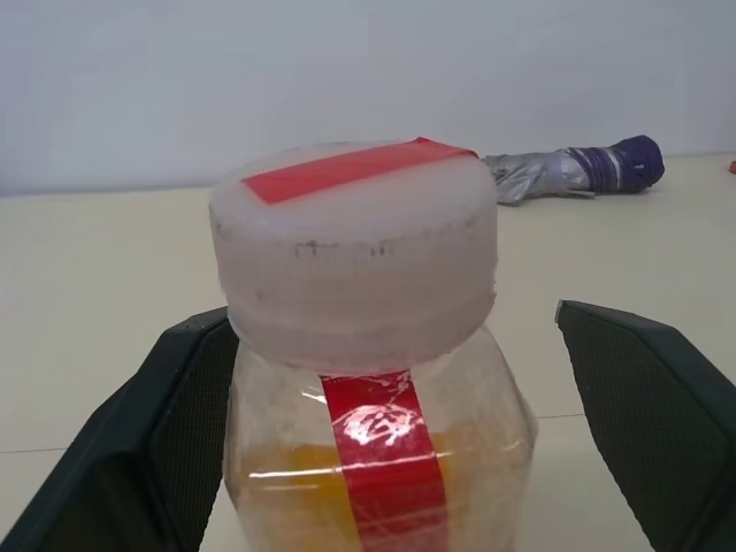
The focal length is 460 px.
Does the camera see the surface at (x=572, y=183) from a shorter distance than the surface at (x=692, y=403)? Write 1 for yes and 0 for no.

0

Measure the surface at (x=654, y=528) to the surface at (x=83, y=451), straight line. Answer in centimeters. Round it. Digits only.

8

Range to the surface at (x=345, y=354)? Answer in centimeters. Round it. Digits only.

7

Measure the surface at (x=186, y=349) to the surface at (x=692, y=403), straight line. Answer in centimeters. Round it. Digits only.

7

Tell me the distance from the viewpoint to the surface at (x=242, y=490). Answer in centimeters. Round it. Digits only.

7

